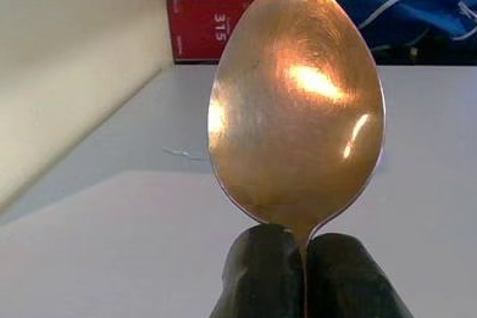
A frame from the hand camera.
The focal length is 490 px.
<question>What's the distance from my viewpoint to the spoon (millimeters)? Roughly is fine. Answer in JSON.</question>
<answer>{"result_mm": 117}</answer>
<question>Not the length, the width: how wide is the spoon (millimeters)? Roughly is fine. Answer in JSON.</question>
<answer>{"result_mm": 45}</answer>
